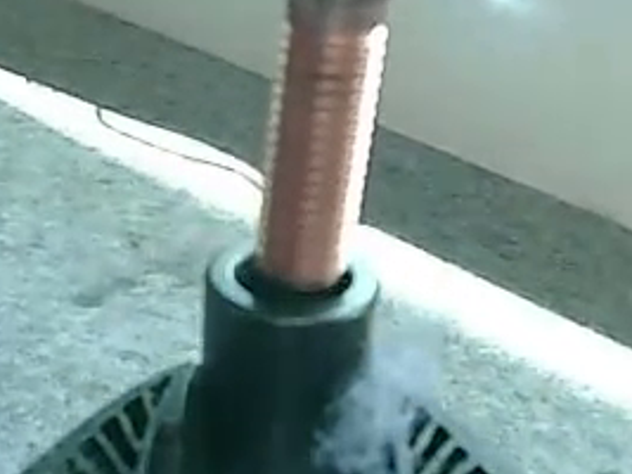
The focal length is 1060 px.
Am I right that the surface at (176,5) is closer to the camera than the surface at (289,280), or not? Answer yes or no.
No.
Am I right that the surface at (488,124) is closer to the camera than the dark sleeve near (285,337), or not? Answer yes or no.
No.
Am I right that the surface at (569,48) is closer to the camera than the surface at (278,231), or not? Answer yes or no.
No.
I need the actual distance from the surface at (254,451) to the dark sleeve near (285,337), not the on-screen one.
Estimated: 1.5 cm.
